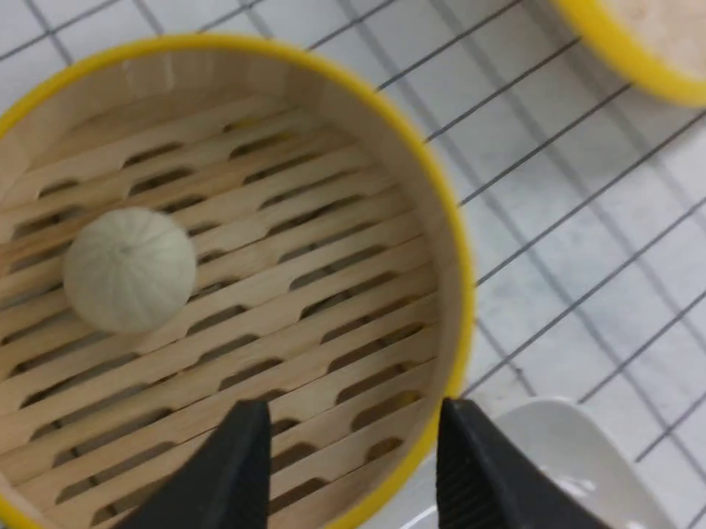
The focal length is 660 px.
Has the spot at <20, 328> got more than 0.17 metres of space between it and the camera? Yes
